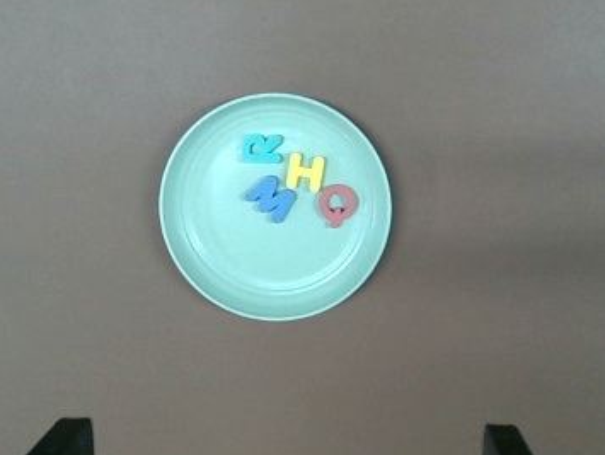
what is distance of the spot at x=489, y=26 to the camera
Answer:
The spot at x=489, y=26 sits about 0.557 meters away.
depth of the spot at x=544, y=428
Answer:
That's 0.632 meters.
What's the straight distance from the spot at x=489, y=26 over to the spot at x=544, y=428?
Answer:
Roughly 0.382 meters in a straight line.
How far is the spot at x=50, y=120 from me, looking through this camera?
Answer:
The spot at x=50, y=120 sits about 0.585 meters away.
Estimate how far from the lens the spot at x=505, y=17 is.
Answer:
0.555 meters.
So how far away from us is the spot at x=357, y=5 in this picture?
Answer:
Roughly 0.557 meters from the viewpoint.
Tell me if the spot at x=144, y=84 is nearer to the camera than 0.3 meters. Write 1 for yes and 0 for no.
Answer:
0
